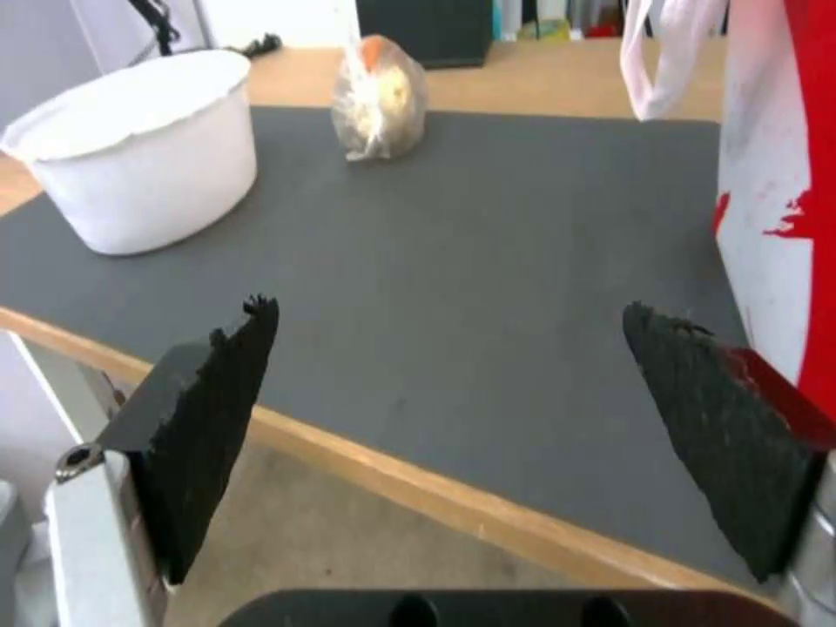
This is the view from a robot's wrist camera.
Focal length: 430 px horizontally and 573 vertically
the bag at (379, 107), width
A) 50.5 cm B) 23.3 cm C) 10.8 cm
C
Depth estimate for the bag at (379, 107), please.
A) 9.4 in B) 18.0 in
B
